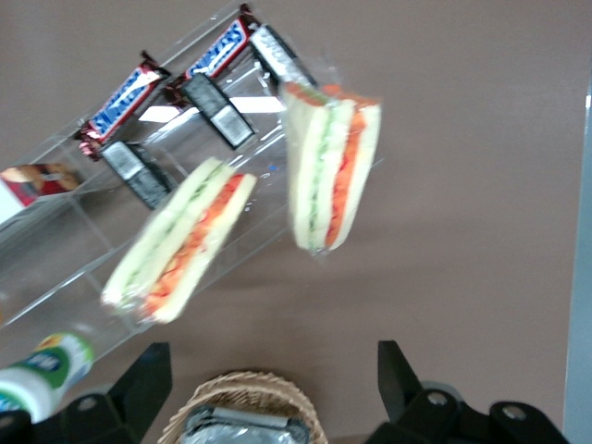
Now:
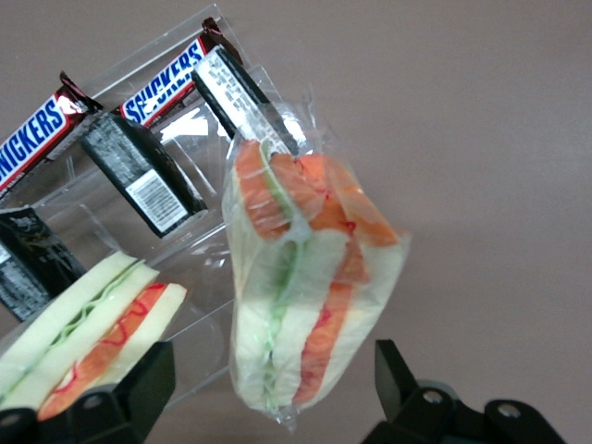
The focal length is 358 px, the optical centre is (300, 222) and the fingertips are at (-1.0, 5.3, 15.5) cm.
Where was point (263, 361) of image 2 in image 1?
[313, 195]
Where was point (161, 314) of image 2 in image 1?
[244, 189]
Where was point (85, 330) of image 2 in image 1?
[205, 195]
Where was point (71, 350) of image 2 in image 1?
[201, 203]
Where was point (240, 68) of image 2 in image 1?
[279, 36]
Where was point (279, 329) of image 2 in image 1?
[323, 168]
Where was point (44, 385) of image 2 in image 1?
[191, 219]
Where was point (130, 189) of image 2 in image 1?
[215, 118]
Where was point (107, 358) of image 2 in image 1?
[222, 207]
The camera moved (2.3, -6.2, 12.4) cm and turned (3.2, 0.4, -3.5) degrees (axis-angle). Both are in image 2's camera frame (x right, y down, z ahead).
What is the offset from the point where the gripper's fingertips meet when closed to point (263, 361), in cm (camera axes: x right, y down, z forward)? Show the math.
Match in image 1: (313, 195)
Lens distortion: small
Without the rotation = (313, 195) rotated by (-3.2, -0.4, 3.5) degrees = (311, 216)
Parallax in y = 216 − 361 = -145 px
Pixels from centre = 216 − 222 = -6 px
Depth = (focal length × move down − pixels from centre × move ahead) ÷ parallax = (358 × (-6.2) − (-6) × 12.4) ÷ (-145) = (-2219.6 − (-74.4)) ÷ (-145) = -2145.2 ÷ (-145) = 14.8 cm
Right of the camera = (x − centre x) × depth ÷ focal length = (263 − 300) × 14.8 ÷ 358 = -1.5 cm
Down from the camera = (y − centre y) × depth ÷ focal length = (361 − 222) × 14.8 ÷ 358 = 5.7 cm
Offset = (right, down, depth) − fingertips = (-1.5, 5.7, 14.8) − (-1.0, 5.3, 15.5) = (-0.5, 0.4, -0.7) cm
Is that point where the fingertips would close? yes
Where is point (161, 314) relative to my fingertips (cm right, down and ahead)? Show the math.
Match in image 1: (244, 189)
Lens distortion: small
Without the rotation = (244, 189) rotated by (-3.2, -0.4, 3.5) degrees = (243, 206)
Parallax in y = 206 − 314 = -108 px
Pixels from centre = 206 − 222 = -16 px
Depth = (focal length × move down − pixels from centre × move ahead) ÷ parallax = (358 × (-6.2) − (-16) × 12.4) ÷ (-108) = (-2219.6 − (-198.4)) ÷ (-108) = -2021.2 ÷ (-108) = 18.7 cm
Right of the camera = (x − centre x) × depth ÷ focal length = (161 − 300) × 18.7 ÷ 358 = -7.3 cm
Down from the camera = (y − centre y) × depth ÷ focal length = (314 − 222) × 18.7 ÷ 358 = 4.8 cm
Offset = (right, down, depth) − fingertips = (-7.3, 4.8, 18.7) − (-1.0, 5.3, 15.5) = (-6.3, -0.5, 3.2) cm
Is that point where the fingertips would close? no
